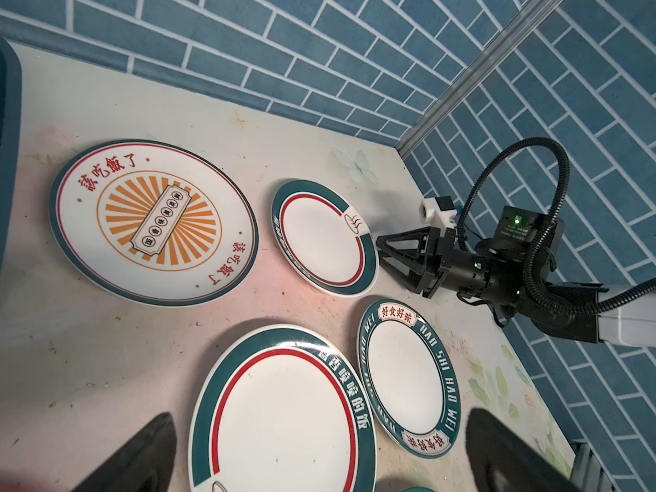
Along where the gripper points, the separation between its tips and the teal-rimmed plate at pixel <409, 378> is 0.219 m.
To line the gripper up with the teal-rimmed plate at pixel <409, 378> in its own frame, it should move 0.122 m to the right and 0.229 m down.
